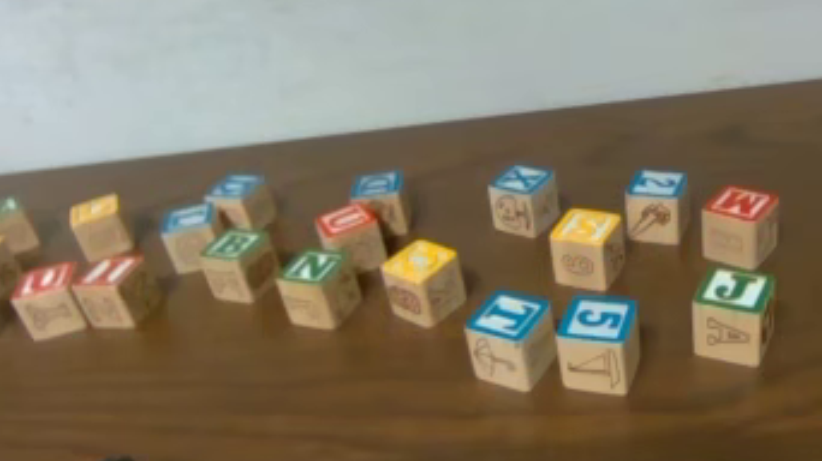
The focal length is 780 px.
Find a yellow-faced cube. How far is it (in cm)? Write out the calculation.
Position in the image: (424, 277)
Edges: (411, 242), (437, 320)
Size in the image = sqrt((437 - 411)**2 + (320 - 242)**2) = 82 px
Actual size ~ 4.2 cm
Distance = focal length * actual size / size in the image = 780 * 4.2 / 82 = 40.0 cm
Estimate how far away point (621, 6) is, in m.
0.568
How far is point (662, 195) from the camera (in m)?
0.423
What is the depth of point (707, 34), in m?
0.577
